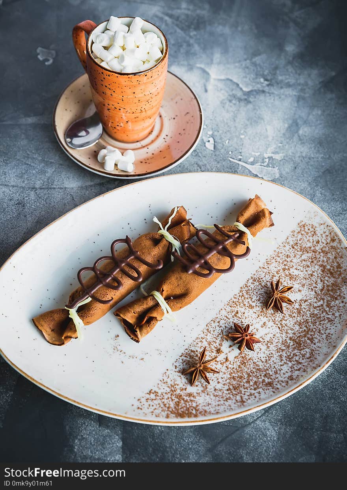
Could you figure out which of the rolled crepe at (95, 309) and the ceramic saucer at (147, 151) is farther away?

The ceramic saucer

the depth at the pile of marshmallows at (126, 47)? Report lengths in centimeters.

58.1 centimeters

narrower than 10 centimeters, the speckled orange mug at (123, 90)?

Yep

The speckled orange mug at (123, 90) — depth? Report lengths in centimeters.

59.1 centimeters

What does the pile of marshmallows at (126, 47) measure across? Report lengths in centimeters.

6.2 centimeters

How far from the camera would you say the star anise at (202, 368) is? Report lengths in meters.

0.545 meters

